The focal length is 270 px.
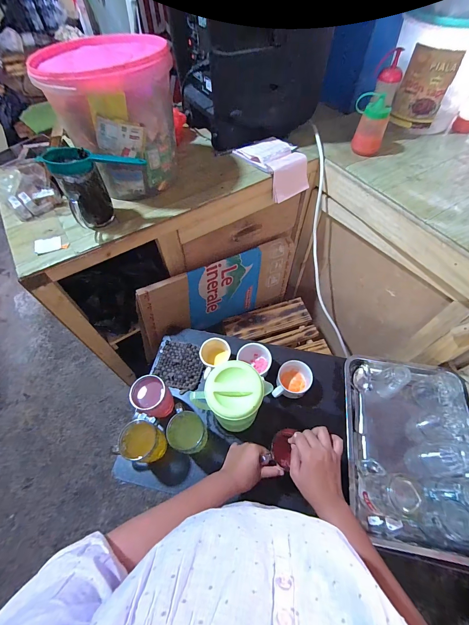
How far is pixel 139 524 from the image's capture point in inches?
15.81

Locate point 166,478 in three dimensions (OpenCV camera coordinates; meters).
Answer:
(-0.154, 0.376, 0.617)

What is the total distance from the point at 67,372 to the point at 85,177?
1.324 metres

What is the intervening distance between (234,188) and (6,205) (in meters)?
0.522

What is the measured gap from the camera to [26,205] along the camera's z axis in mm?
608

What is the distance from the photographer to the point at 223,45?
56.4 cm

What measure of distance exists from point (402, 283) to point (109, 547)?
0.831m

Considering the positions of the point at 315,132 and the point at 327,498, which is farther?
the point at 315,132

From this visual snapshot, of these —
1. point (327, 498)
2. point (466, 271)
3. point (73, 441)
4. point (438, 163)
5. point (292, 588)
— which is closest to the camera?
point (292, 588)

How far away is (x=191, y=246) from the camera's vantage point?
0.728 m

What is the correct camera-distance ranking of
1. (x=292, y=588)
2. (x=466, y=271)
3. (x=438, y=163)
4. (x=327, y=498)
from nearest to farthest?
(x=292, y=588)
(x=327, y=498)
(x=466, y=271)
(x=438, y=163)

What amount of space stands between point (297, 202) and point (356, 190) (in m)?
0.195

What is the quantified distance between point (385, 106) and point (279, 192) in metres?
0.317

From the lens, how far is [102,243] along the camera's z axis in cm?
58.2

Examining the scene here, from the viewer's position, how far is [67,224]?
2.008 feet

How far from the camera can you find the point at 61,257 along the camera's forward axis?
559 millimetres

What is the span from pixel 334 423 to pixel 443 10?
3.225 ft

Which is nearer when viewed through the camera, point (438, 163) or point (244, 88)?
point (244, 88)

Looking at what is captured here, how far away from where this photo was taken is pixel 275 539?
0.273 m

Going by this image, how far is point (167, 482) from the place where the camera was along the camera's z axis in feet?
2.022

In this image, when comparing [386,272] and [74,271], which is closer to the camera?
[74,271]

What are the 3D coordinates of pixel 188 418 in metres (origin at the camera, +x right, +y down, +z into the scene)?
(-0.097, 0.221, 0.570)

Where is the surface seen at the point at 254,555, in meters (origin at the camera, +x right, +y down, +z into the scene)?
(0.018, 0.220, 0.247)
